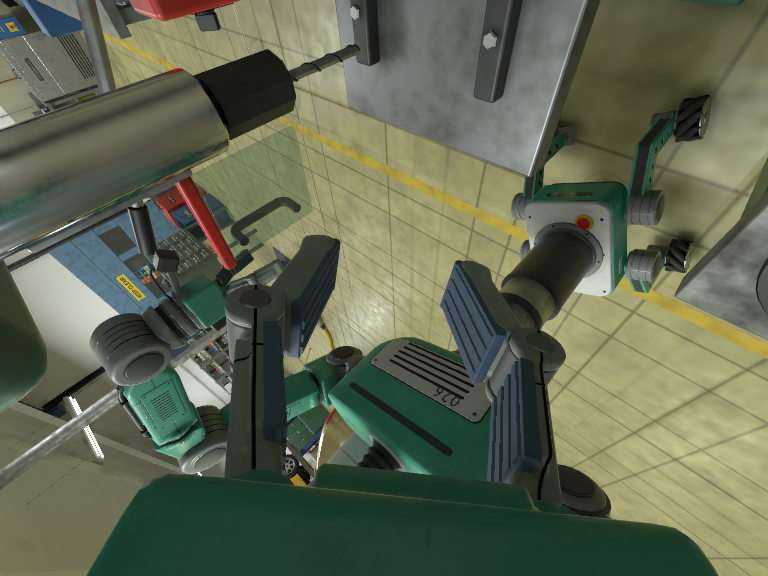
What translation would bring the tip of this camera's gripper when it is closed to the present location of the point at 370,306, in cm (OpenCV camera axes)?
(-13.9, 18.6, 330.5)

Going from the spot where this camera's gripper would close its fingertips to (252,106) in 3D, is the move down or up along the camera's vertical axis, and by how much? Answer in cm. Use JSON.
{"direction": "up", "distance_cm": 12.0}

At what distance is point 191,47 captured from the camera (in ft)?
8.924

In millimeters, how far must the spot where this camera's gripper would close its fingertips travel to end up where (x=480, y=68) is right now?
277

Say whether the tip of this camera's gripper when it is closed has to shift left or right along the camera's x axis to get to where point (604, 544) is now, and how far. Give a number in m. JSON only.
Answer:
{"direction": "right", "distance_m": 0.023}

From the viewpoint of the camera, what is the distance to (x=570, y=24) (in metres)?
0.259

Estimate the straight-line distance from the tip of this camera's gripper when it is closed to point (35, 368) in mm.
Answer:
163

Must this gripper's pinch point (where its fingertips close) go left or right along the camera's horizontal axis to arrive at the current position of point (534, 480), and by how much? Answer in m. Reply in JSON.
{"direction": "right", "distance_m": 0.027}

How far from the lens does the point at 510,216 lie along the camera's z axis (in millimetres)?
1584

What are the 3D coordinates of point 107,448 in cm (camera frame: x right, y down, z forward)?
(-639.5, 371.2, 791.0)

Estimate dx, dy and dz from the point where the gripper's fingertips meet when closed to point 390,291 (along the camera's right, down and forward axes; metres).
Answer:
(0.052, 0.030, 2.789)

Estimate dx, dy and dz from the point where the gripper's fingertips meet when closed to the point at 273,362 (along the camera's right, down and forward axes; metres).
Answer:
(-0.027, 0.016, -0.053)

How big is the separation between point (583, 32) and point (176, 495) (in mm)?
365

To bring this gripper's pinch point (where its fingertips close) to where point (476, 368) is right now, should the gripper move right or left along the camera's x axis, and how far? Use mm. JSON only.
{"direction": "right", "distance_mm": 26}

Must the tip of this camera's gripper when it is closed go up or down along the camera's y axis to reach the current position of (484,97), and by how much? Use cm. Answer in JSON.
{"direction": "up", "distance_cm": 17.8}

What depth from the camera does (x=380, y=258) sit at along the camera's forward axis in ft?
8.808

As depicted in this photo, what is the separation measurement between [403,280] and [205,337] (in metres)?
2.538

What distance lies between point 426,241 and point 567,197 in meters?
1.215

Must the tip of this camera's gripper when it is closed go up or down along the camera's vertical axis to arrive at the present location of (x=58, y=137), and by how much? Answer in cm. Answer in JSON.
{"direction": "up", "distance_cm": 7.4}

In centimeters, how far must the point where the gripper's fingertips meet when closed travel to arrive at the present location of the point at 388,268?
257.1
